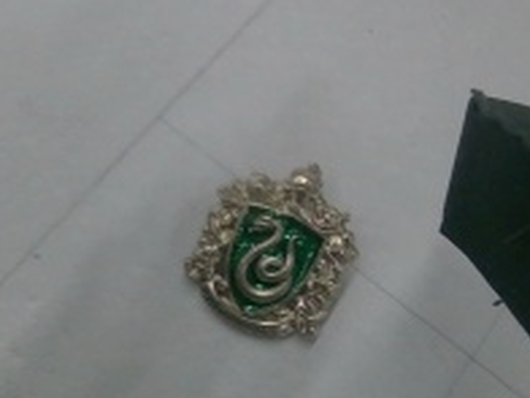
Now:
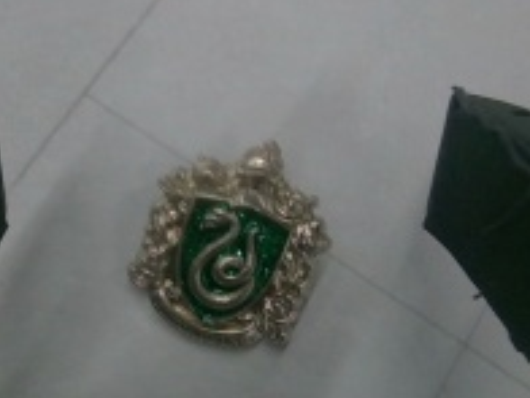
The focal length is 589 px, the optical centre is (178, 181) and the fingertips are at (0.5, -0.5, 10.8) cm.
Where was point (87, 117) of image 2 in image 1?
[160, 136]
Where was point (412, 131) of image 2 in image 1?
[434, 171]
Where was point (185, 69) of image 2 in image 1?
[244, 103]
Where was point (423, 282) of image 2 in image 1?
[436, 299]
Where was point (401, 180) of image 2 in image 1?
[423, 210]
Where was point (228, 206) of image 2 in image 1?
[274, 214]
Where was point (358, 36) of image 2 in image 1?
[393, 88]
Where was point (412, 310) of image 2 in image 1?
[426, 322]
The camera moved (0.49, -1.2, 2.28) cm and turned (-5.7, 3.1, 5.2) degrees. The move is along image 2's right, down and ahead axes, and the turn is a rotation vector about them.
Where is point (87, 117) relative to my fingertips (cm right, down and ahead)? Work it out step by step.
Same point in image 1: (160, 136)
Lens distortion: small
Corrected for the turn = (160, 136) rotated by (5.7, -3.1, -5.2) degrees = (121, 80)
Parallax in y = 80 - 117 = -37 px
Pixels from centre = 80 - 181 = -101 px
Depth = (focal length * move down - pixels from centre * move ahead) / parallax = (589 * (-1.2) - (-101) * 2.28) / (-37) = (-706.8 - (-230.28)) / (-37) = -476.52 / (-37) = 12.9 cm
Right of the camera = (x - centre x) * depth / focal length = (87 - 178) * 12.9 / 589 = -2.0 cm
Down from the camera = (y - centre y) * depth / focal length = (117 - 181) * 12.9 / 589 = -1.4 cm
Offset = (right, down, depth) - fingertips = (-2.0, -1.4, 12.9) - (0.5, -0.5, 10.8) = (-2.5, -0.9, 2.1) cm
Between the fingers? no
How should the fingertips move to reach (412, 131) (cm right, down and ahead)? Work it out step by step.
Same point in image 1: (434, 171)
Lens distortion: small
Corrected for the turn = (434, 171) rotated by (5.7, -3.1, -5.2) degrees = (394, 91)
Parallax in y = 91 - 131 = -40 px
Pixels from centre = 91 - 181 = -90 px
Depth = (focal length * move down - pixels from centre * move ahead) / parallax = (589 * (-1.2) - (-90) * 2.28) / (-40) = (-706.8 - (-205.2)) / (-40) = -501.6 / (-40) = 12.5 cm
Right of the camera = (x - centre x) * depth / focal length = (412 - 178) * 12.5 / 589 = 5.0 cm
Down from the camera = (y - centre y) * depth / focal length = (131 - 181) * 12.5 / 589 = -1.1 cm
Offset = (right, down, depth) - fingertips = (5.0, -1.1, 12.5) - (0.5, -0.5, 10.8) = (4.5, -0.6, 1.7) cm
Between the fingers? no
